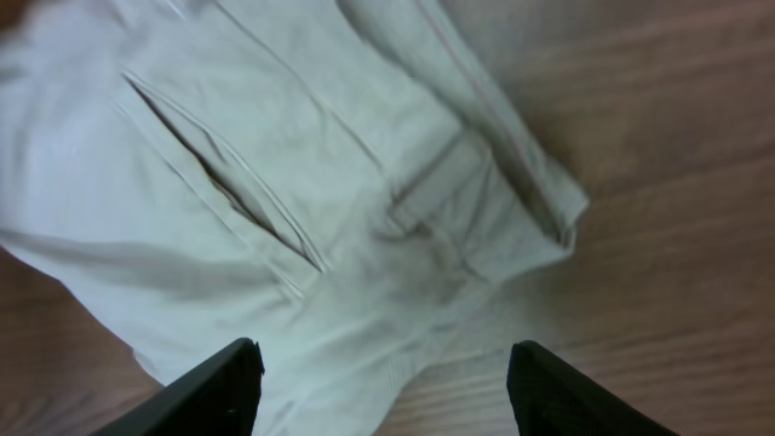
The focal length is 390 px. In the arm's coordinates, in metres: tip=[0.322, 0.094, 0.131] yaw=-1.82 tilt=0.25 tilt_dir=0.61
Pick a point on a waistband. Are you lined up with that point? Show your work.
Waistband: at (445, 184)
Going straight down, the gripper lands at: (432, 213)
Offset right in the picture ~ 0.007 m
Offset up in the picture ~ 0.017 m
Picture right, in the arm's axes = (cos(yaw), sin(yaw)) = (cos(-1.82), sin(-1.82)) = (-0.247, -0.969)
Picture up, in the arm's axes = (-sin(yaw), cos(yaw)) = (0.969, -0.247)
Move = offset right * picture right + offset up * picture up = 0.007 * (-0.247, -0.969) + 0.017 * (0.969, -0.247) = (0.015, -0.011) m
Goal = tip + move = (0.322, 0.094) + (0.015, -0.011) = (0.337, 0.083) m
Length of the move = sqrt(0.015**2 + (-0.011)**2) = 0.019 m
Lined up (within 0.02 m)? 0.019 < 0.02, so yes
